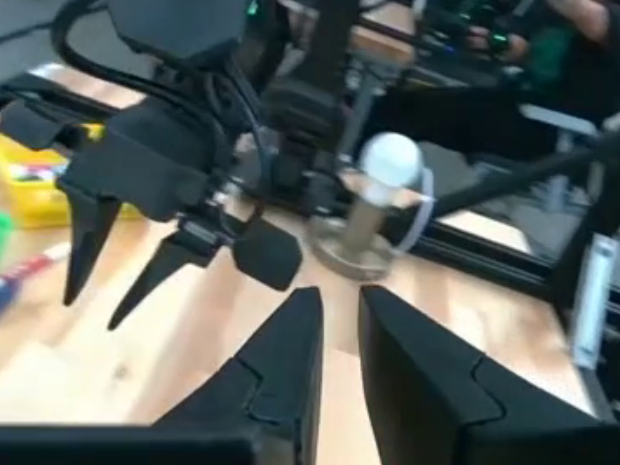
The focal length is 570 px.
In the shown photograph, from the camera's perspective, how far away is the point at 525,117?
6.931 ft

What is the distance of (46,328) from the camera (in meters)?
0.427

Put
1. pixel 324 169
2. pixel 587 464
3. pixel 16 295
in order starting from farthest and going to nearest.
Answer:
pixel 324 169 > pixel 16 295 > pixel 587 464

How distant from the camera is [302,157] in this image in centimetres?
66.8

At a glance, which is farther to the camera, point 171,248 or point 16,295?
point 16,295

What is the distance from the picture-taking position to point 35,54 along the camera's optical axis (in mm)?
3026

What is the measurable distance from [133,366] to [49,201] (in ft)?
0.604

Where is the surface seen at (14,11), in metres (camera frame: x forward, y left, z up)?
(3.451, 1.870, 1.401)

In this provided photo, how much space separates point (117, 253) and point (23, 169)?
13.5cm

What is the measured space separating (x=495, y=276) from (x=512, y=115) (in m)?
1.586

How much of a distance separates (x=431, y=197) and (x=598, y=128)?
165.4 cm

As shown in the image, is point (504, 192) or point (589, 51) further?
point (589, 51)

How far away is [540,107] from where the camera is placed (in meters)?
2.047

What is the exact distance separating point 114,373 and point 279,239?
18.6 cm

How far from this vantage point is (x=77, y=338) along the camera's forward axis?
1.407 ft

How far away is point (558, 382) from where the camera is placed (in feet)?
1.907

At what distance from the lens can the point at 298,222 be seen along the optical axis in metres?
0.681

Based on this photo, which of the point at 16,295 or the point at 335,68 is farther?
the point at 335,68

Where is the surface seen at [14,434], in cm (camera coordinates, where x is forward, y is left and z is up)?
(3.5, 1.9, -1.3)

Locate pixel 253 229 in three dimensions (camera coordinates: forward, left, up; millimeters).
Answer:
(318, 32, 2)

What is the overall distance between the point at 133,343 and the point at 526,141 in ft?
6.606

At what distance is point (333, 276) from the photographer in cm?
61.0

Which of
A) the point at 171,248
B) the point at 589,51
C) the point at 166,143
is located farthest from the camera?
the point at 589,51
